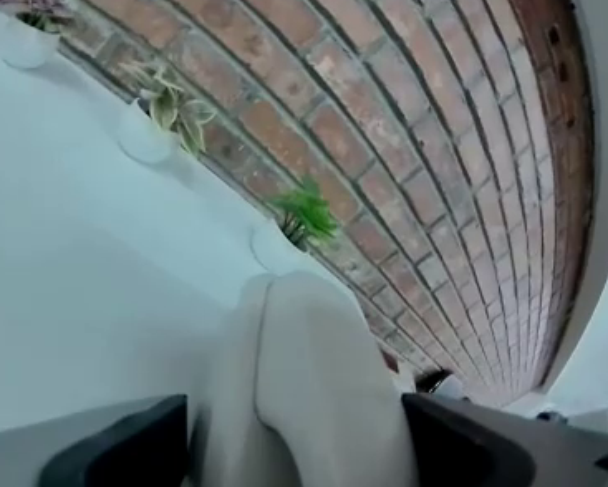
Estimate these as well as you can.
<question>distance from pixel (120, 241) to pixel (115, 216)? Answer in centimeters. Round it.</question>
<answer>2 centimeters.</answer>
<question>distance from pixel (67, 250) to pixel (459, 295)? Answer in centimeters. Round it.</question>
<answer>72 centimeters.</answer>
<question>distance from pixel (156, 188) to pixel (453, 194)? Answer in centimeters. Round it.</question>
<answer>45 centimeters.</answer>
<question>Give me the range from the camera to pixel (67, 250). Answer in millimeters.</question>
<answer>101 millimeters.</answer>
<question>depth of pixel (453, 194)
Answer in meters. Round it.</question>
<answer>0.42 meters.</answer>
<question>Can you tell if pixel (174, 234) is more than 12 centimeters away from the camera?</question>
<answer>Yes.</answer>
